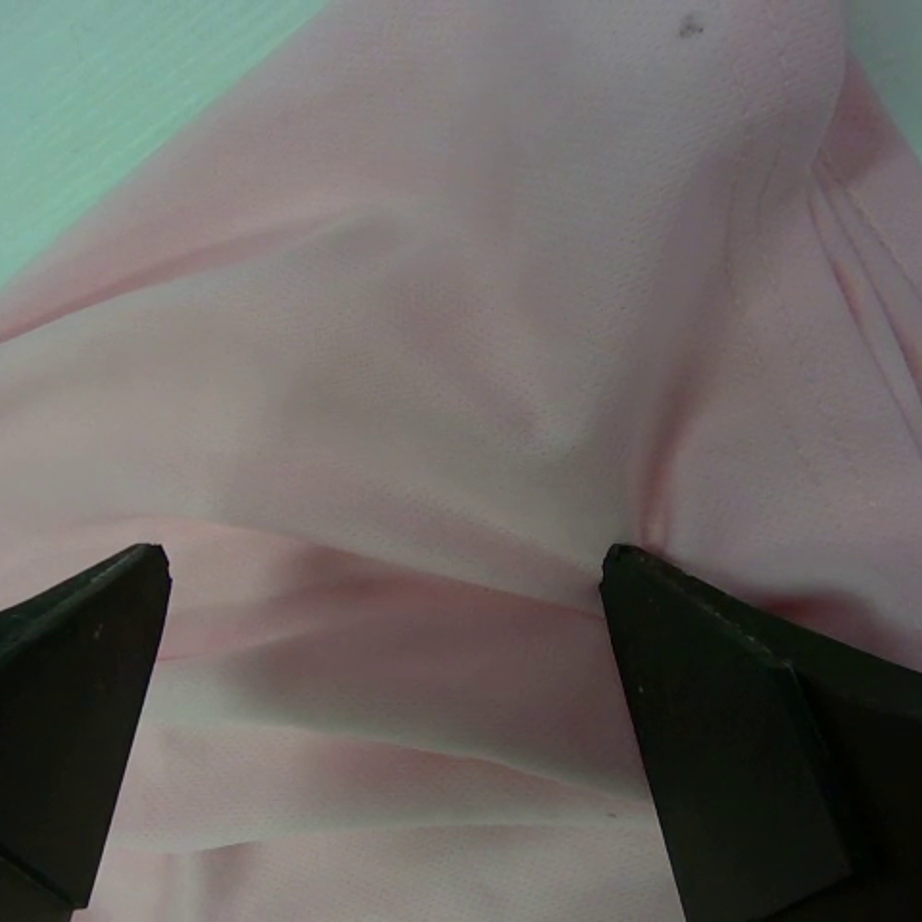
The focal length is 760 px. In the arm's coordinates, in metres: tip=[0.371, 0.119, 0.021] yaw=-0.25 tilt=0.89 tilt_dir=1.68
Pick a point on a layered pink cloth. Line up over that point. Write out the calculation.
Layered pink cloth: at (509, 287)
Going straight down, the gripper lands at: (411, 552)
Error right in the picture: about 0.022 m
Error up in the picture: about 0.054 m
Picture right, in the arm's axes = (cos(yaw), sin(yaw)) = (cos(-0.25), sin(-0.25)) = (0.969, -0.247)
Picture up, in the arm's axes = (-sin(yaw), cos(yaw)) = (0.247, 0.969)
Move = error right * picture right + error up * picture up = 0.022 * (0.969, -0.247) + 0.054 * (0.247, 0.969) = (0.035, 0.047) m
Target = tip + move = (0.371, 0.119) + (0.035, 0.047) = (0.406, 0.166) m
Length of the move = sqrt(0.035^2 + 0.047^2) = 0.059 m
Lined up before moving (within 0.02 m)? 0.059 >= 0.02, so no
